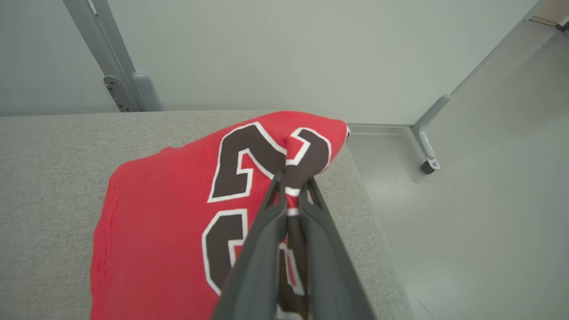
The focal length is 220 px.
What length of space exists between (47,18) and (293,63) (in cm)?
53.8

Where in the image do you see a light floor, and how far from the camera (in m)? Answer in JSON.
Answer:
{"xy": [466, 222], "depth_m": 0.720}

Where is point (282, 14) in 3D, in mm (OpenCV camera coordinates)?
(-4, -329, 493)

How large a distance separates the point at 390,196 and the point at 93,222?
0.728m

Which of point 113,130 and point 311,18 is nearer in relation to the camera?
point 113,130

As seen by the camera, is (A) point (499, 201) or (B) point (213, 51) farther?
(A) point (499, 201)

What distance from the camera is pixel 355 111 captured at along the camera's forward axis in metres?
0.820

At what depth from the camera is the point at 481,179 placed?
84.3 cm

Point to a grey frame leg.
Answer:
[426,146]

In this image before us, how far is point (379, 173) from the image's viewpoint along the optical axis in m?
0.738

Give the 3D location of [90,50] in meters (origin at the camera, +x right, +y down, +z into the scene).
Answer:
(-0.437, -0.244, 0.473)

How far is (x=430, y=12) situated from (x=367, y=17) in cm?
17.5

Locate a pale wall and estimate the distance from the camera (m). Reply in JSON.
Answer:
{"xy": [289, 53], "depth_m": 0.576}

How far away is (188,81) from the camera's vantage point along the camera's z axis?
0.592 meters

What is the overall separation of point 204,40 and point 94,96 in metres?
0.343

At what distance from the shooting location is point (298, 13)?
49.6 centimetres

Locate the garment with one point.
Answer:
(169, 199)

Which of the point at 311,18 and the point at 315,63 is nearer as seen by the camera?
the point at 311,18

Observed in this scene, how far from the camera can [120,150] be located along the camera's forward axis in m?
0.273

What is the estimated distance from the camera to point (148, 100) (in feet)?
2.028

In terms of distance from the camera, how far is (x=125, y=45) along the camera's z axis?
0.485 meters
